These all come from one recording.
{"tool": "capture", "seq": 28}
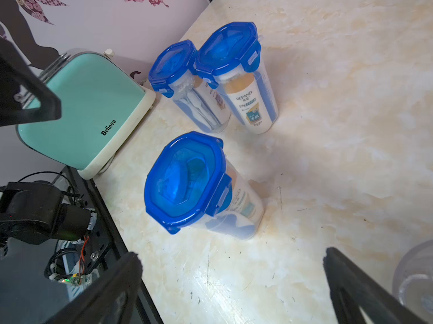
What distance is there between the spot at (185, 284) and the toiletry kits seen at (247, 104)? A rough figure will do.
26 cm

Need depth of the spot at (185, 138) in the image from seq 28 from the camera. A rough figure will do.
20 cm

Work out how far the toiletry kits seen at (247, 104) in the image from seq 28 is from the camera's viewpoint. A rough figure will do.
27 cm

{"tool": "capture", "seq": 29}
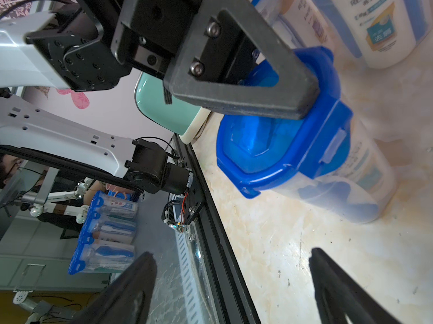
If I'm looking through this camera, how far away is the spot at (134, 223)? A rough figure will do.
73 cm

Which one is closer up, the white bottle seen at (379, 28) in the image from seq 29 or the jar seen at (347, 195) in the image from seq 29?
the jar

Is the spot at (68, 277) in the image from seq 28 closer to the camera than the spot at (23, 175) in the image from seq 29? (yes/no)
yes

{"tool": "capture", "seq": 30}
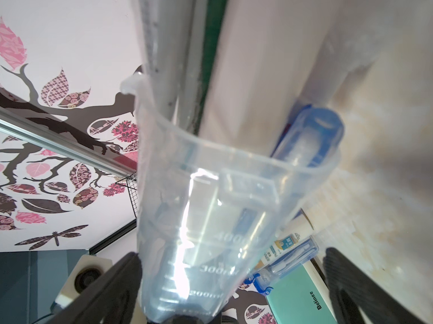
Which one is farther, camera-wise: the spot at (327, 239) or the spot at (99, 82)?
the spot at (99, 82)

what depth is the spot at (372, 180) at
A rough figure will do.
10 cm

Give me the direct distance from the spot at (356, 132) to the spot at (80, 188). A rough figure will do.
82 cm

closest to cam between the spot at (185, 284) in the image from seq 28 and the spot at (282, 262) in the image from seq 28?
the spot at (282, 262) in the image from seq 28

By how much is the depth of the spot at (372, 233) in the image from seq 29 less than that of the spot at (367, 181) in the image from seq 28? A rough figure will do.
6 cm

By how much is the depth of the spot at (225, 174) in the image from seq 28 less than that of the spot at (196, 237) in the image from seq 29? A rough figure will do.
22 cm

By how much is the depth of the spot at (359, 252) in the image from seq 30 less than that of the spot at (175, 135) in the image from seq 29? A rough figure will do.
56 cm

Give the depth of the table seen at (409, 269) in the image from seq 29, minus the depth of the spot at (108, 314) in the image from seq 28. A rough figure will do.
7 cm

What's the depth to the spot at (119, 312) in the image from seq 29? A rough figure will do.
7 cm

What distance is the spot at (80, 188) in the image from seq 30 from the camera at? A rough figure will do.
71 cm

